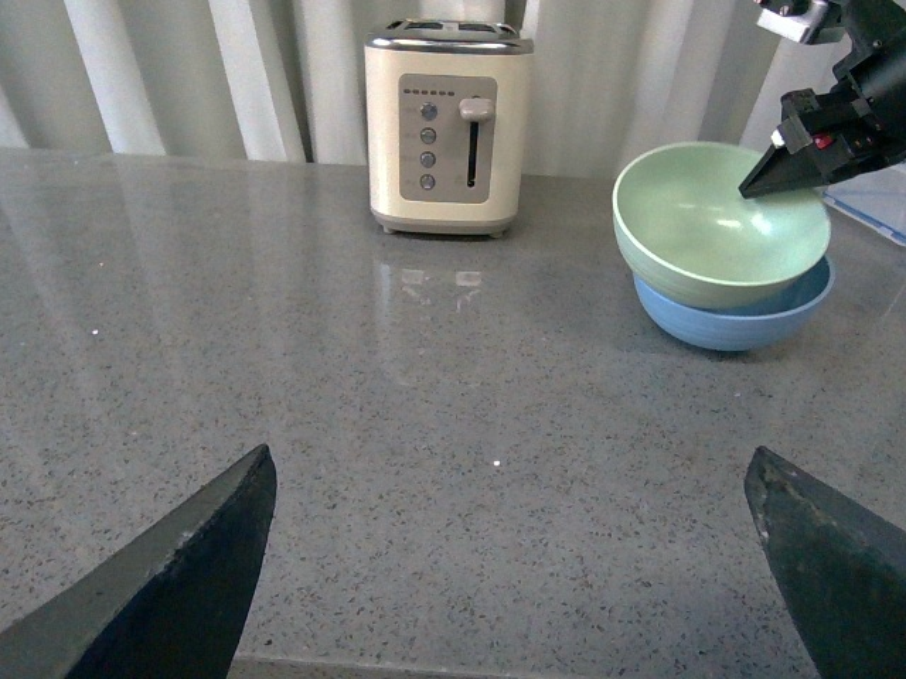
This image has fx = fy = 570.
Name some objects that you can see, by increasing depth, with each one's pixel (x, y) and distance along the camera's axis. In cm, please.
1. blue bowl: [770, 320]; 37.6 cm
2. cream toaster: [448, 101]; 48.8 cm
3. white curtain: [615, 81]; 72.5 cm

